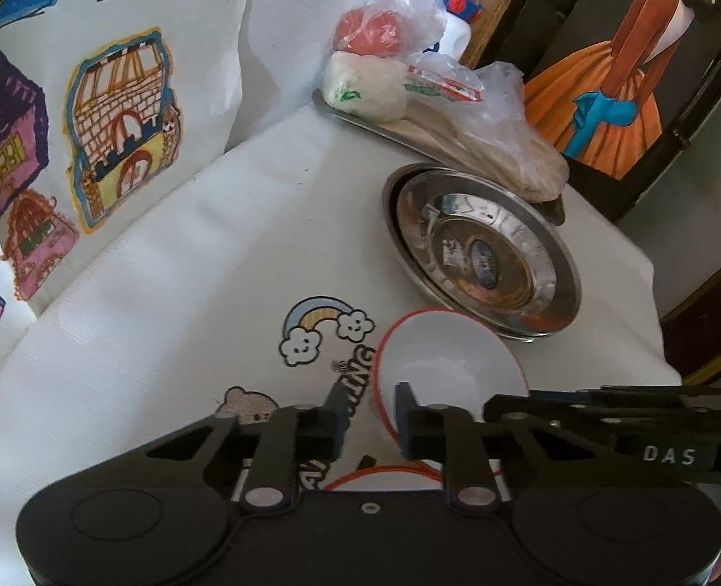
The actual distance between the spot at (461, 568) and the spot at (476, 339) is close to 6 inches.
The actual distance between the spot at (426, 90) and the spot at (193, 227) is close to 9 inches.
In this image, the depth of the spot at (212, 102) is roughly 8 inches.
